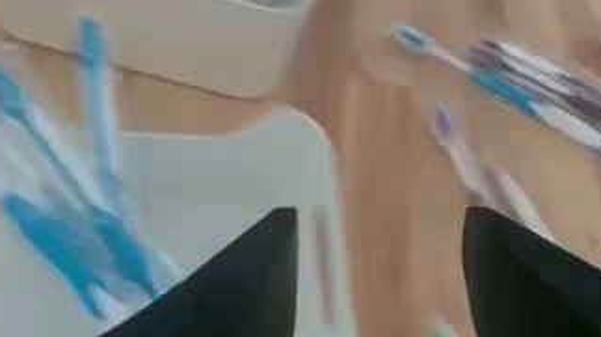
**What's the depth of the spot at pixel 209,25 in this frame? Tell me briefly.**
Approximately 32.9 cm.

**How far off is the spot at pixel 181,151 from whoever took this picture? Answer in a sentence.**
I'd estimate 28.8 cm.

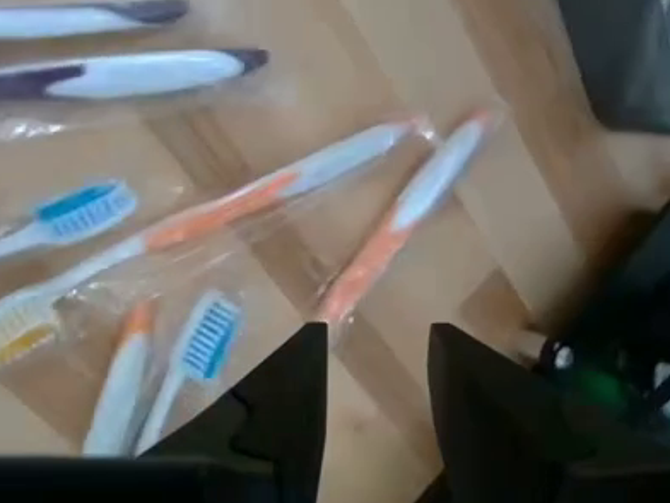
**What's the depth of the spot at pixel 498,204 in this frame? Tell me briefly.**
Approximately 25.5 cm.

**How far off is the spot at pixel 134,438 from whoever took this picture? Answer in a sentence.**
I'd estimate 19.1 cm.

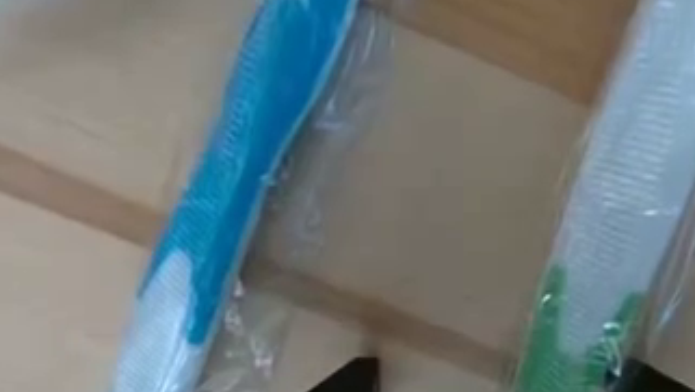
**What's the depth of the spot at pixel 338,271 in this frame? Tell me briefly.**
Approximately 9.8 cm.

**How far off is the spot at pixel 568,219 from whoever took this picture? Answer in a sentence.**
I'd estimate 9.0 cm.

